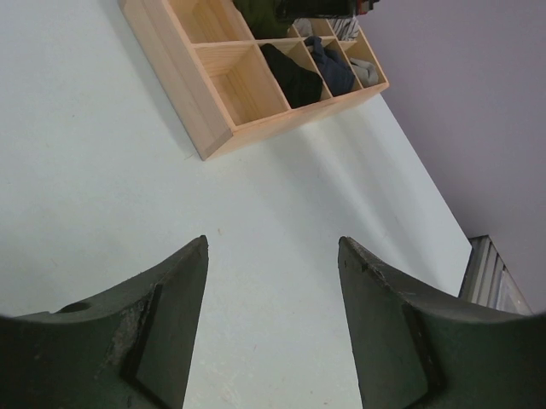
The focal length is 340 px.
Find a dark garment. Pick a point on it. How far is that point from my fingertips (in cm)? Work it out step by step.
Where the fingertips would meet: pixel (275, 239), depth ≈ 14.9 cm
Dark garment: pixel (338, 76), depth ≈ 39.3 cm
Ahead = object depth - fingertip depth = 39.3 - 14.9 = 24.4 cm
Right of the fingertips ≈ 7.1 cm
Down from the fingertips ≈ -16.3 cm
Straight-line distance = sqrt(ahead^2 + right^2 + down^2) = sqrt(24.4^2 + 7.1^2 + (-16.3)^2) = 30.2 cm
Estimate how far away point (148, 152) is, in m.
0.271
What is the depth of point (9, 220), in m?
0.202
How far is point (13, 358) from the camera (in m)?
0.044
